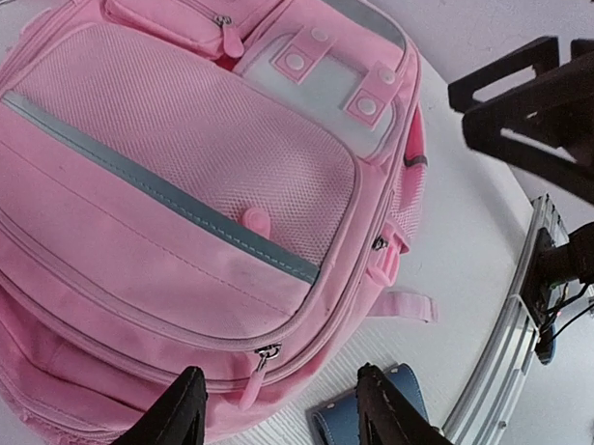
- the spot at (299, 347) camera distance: 174 millimetres
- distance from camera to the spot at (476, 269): 391 millimetres
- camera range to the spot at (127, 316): 126 millimetres
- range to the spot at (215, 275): 140 millimetres
